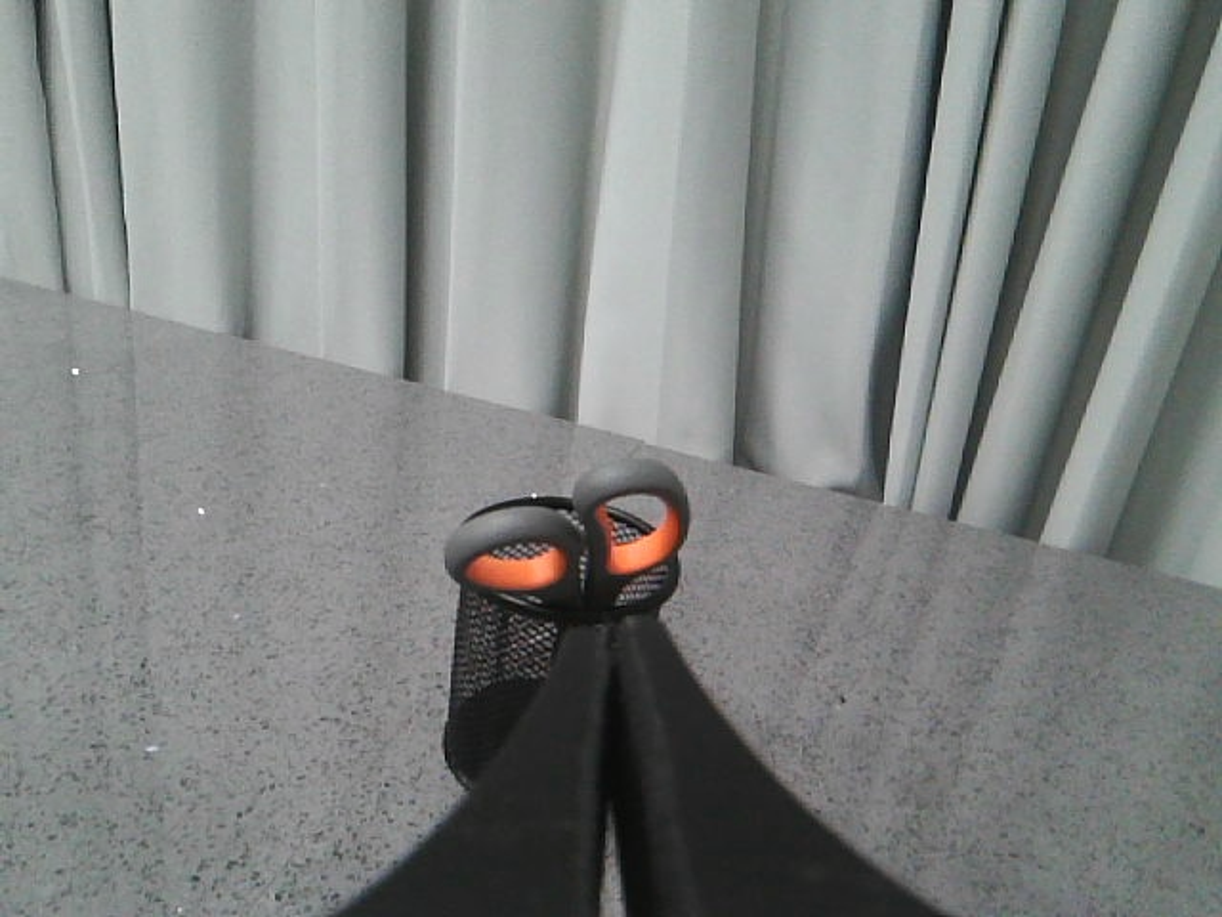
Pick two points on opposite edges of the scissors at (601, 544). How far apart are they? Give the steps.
True span ≈ 8.4 cm
Edges: (463, 584), (687, 520)
Span in pixels = √((687 − 463)² + (584 − 520)²) = 233 px
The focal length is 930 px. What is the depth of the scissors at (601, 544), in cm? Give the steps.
Distance from the camera = focal length × true span / span in pixels = 930 × 8.4 / 233 = 33.5 cm
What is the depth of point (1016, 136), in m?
0.608
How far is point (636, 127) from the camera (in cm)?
66.5
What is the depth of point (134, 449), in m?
0.600
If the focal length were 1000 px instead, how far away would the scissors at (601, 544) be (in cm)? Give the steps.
Distance from the camera = focal length × true span / span in pixels = 1000 × 8.4 / 233 = 36.1 cm
